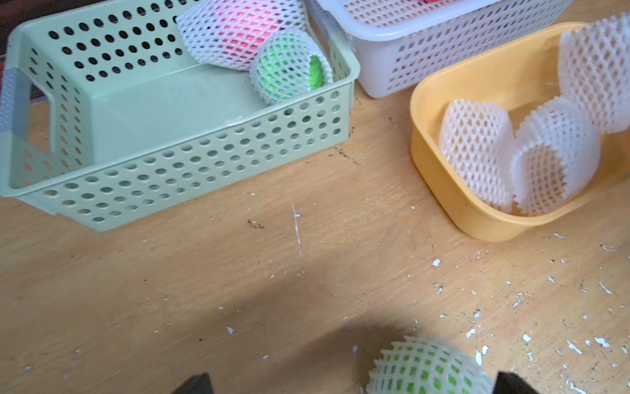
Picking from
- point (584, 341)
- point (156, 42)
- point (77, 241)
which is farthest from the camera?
point (156, 42)

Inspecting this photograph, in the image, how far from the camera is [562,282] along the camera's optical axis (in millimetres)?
233

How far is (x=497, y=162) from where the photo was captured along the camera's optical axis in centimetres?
25.6

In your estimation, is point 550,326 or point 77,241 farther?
point 77,241

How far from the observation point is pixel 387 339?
9.09 inches

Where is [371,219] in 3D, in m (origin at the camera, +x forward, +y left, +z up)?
(0.284, -0.057, -0.022)

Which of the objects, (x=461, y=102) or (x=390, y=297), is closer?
(x=390, y=297)

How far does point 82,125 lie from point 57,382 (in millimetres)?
244

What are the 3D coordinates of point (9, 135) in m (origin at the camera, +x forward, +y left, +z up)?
(0.266, 0.239, 0.044)

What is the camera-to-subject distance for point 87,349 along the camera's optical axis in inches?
10.17

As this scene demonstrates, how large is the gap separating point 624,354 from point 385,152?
26.4cm

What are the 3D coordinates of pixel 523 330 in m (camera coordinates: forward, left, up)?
(0.220, -0.175, -0.104)

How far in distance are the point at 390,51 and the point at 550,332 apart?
0.27 meters

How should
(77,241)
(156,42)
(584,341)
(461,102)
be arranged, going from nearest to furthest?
(584,341), (461,102), (77,241), (156,42)

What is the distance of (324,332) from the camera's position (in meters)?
0.24

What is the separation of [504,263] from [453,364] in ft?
0.45

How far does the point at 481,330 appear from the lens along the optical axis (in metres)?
0.22

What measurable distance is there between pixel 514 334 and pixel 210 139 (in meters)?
0.30

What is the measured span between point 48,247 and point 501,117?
1.483 ft

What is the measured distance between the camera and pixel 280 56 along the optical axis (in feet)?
0.97

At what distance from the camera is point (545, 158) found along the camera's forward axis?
0.21m

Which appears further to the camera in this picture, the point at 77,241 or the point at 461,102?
the point at 77,241

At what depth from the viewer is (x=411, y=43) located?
0.915ft
